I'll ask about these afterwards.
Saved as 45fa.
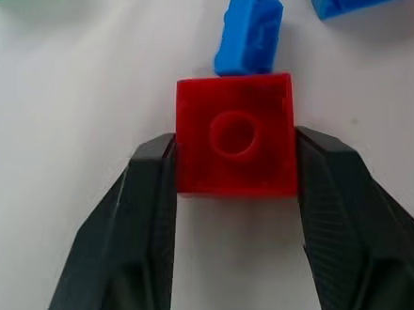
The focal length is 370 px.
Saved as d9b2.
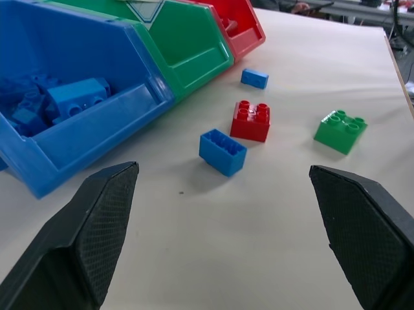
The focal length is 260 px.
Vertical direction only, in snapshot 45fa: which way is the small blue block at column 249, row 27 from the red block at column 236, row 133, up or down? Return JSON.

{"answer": "up"}

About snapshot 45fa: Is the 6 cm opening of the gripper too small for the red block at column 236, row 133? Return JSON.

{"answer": false}

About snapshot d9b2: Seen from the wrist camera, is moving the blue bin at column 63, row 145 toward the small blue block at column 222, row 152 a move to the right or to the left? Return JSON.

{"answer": "right"}

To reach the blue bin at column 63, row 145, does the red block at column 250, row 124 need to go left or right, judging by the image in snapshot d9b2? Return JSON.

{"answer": "left"}

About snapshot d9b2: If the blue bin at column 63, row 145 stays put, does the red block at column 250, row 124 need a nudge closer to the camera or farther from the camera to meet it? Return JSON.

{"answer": "closer"}

